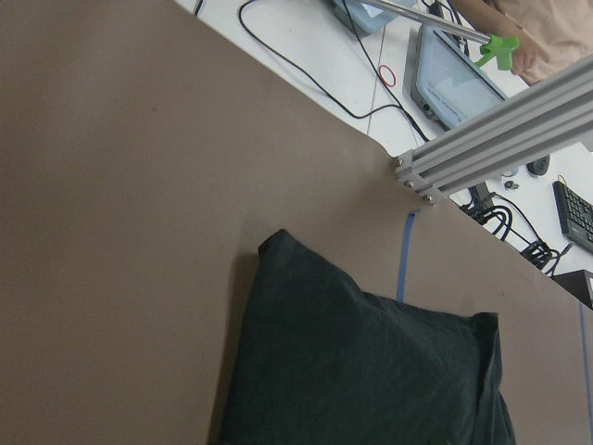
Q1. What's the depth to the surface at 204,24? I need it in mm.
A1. roughly 384mm

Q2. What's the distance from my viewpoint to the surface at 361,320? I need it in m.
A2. roughly 0.376m

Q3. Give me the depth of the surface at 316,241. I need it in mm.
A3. roughly 383mm

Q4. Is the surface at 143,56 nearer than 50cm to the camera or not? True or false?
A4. true

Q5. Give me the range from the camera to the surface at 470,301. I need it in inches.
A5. roughly 19.5in

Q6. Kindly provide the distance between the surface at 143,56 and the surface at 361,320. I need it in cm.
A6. roughly 28.1cm

